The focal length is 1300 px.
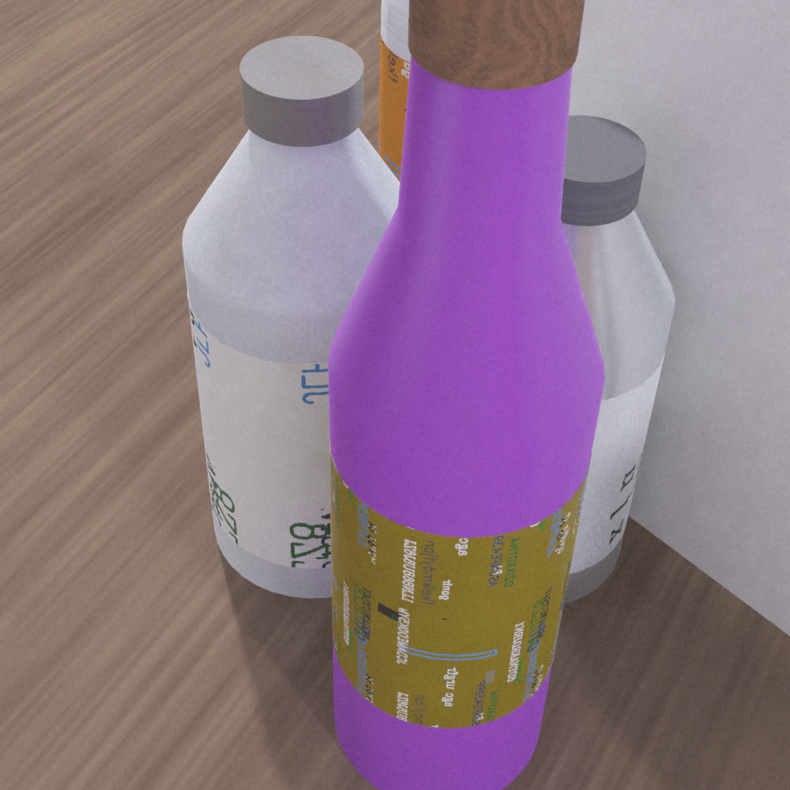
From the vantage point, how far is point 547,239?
247mm

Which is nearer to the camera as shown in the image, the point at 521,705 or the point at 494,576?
the point at 494,576

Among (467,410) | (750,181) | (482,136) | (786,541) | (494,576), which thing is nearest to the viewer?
(482,136)

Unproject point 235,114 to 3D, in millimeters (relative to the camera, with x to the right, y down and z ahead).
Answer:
(-74, -130, 605)

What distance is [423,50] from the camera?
0.221 meters

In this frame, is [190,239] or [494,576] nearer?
[494,576]

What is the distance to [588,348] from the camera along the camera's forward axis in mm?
268

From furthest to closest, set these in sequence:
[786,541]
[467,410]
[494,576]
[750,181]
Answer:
1. [786,541]
2. [750,181]
3. [494,576]
4. [467,410]

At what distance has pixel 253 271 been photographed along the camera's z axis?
0.326 m

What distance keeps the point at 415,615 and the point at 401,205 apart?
0.100 meters

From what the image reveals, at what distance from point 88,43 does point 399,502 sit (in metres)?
0.451

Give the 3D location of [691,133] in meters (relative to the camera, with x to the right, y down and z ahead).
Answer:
(0.077, -0.068, 0.337)

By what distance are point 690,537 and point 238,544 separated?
0.468 feet

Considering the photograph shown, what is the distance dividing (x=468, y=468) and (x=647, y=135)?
0.132 meters

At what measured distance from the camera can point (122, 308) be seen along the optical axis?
0.504 meters

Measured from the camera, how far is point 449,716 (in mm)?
325

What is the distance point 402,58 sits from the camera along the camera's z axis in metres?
0.445

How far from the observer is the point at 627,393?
0.348 meters

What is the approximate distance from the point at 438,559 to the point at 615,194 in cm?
10.2

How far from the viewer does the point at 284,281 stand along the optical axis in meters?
0.324

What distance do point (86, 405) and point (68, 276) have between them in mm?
76

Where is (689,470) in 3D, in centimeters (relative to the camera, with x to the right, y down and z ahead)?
(9.0, 2.3, 40.0)
